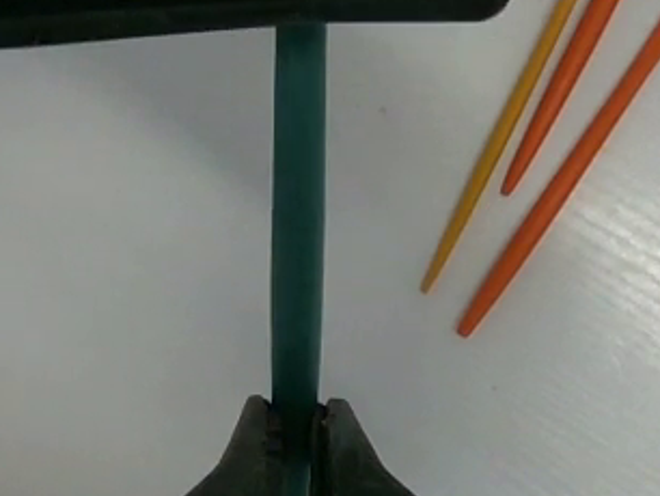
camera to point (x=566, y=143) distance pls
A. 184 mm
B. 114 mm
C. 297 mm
C. 297 mm

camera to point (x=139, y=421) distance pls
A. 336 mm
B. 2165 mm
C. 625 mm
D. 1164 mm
A. 336 mm

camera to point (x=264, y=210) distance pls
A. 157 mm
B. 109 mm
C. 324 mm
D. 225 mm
C. 324 mm

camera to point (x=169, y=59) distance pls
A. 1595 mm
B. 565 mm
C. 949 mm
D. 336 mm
D. 336 mm

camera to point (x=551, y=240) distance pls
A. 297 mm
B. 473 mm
A. 297 mm

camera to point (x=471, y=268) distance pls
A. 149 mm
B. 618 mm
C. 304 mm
C. 304 mm

